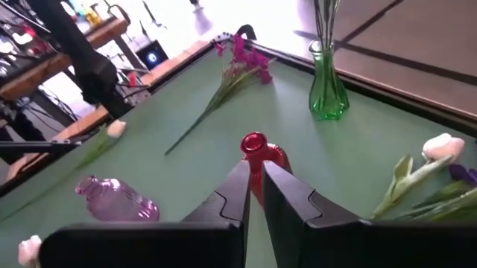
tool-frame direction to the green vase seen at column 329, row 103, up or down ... Down
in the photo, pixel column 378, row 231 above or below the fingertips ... Below
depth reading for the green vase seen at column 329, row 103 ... 40 cm
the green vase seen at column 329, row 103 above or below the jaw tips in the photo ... Above
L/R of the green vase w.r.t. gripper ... Right
